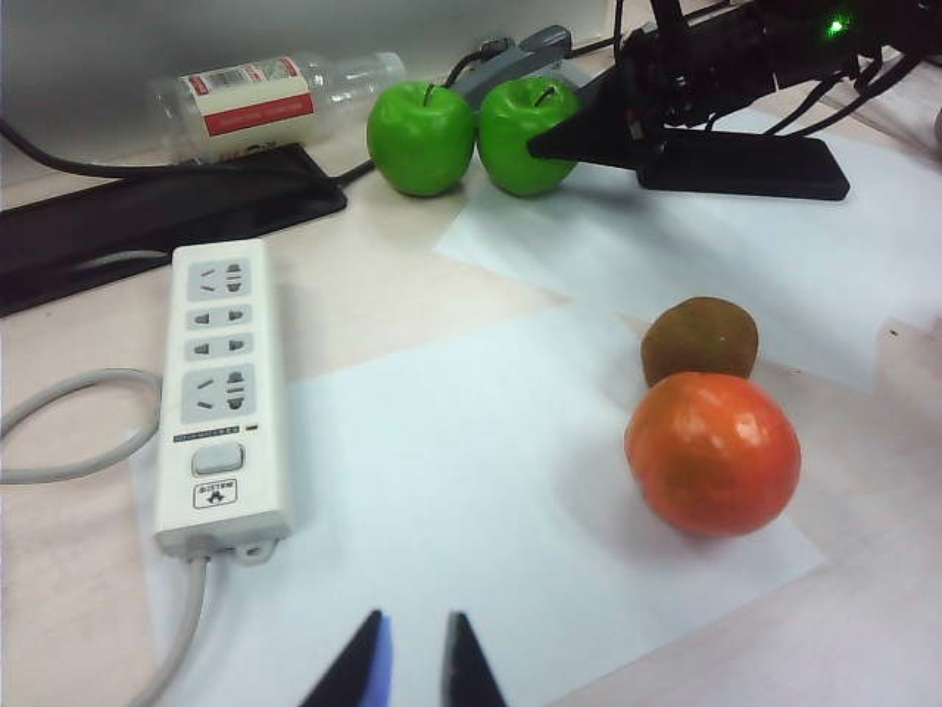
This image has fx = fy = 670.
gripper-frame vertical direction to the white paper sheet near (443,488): Down.
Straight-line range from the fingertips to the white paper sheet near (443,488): 252 mm.
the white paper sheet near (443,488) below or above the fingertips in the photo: Above.
